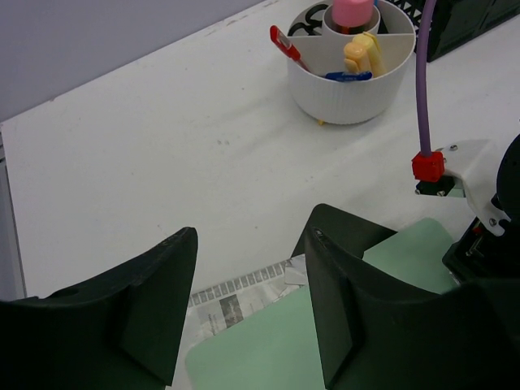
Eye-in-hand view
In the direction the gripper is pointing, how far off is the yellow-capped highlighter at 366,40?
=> About 23.4cm.
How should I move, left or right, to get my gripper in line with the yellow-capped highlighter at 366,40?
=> Right.
